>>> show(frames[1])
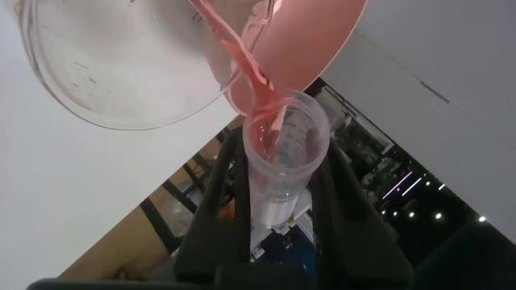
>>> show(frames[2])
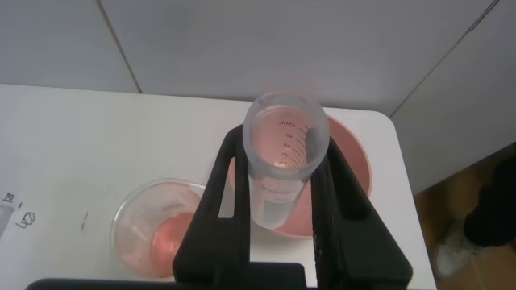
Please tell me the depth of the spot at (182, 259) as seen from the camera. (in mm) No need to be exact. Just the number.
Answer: 67
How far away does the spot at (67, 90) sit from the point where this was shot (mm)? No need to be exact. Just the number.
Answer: 383
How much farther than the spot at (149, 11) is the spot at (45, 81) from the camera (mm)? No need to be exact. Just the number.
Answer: 97
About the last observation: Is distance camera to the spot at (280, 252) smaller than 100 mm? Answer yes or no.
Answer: no
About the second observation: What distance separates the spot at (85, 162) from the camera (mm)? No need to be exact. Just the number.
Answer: 332
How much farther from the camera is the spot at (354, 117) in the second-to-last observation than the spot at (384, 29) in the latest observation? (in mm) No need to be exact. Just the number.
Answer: 2043
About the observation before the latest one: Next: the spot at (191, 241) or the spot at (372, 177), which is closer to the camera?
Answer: spot at (191, 241)
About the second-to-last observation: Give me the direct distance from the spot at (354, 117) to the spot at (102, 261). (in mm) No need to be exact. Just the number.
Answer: 2182
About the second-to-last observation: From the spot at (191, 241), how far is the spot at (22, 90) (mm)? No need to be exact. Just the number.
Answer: 171
